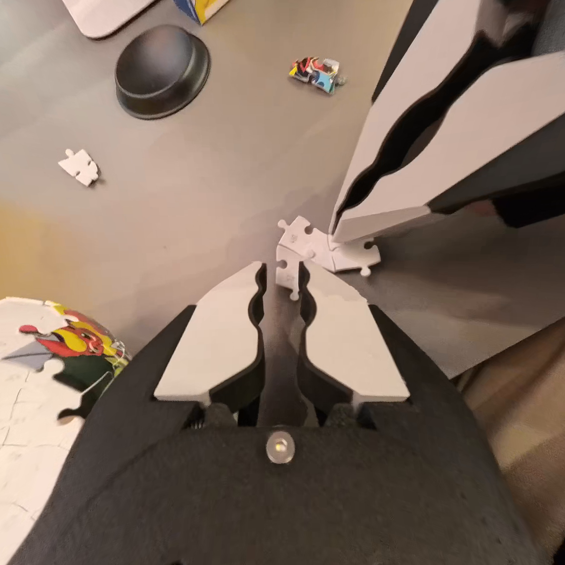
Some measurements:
Work out how far point x=130, y=267 is from the camera's viewpoint. Answer in mm. Say it as you would aloud.
One hundred eighty-one millimetres.
Now determine: point x=558, y=236 or point x=429, y=9, which is farther from the camera?
Point x=558, y=236.
Which is farther out, point x=430, y=23 or point x=558, y=490?
Point x=558, y=490.
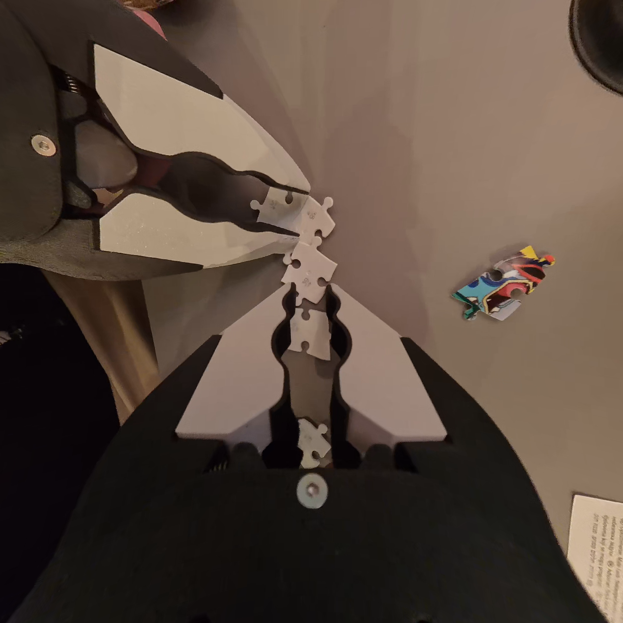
Work out how far point x=25, y=257 is from the camera's viewpoint. Answer in mm. Say it as you would aloud.
Ninety-nine millimetres.
Now determine: point x=161, y=112 or point x=313, y=267, which is farther from the camera?
Point x=313, y=267.
Which is farther out, point x=414, y=347 or point x=395, y=213?
Point x=395, y=213.
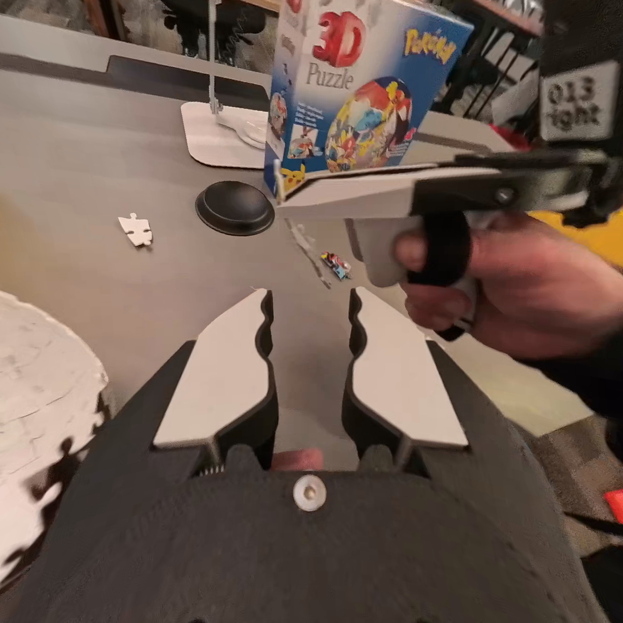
Work out how far point x=31, y=151 is from the camera's viewpoint. Answer in mm. Say it as you would aloud.
Two hundred eighty-two millimetres.
Now determine: point x=620, y=584 or point x=200, y=235, which is farther from the camera?
Point x=200, y=235.
Which is farther out, point x=51, y=408 or point x=488, y=64?
Point x=488, y=64.
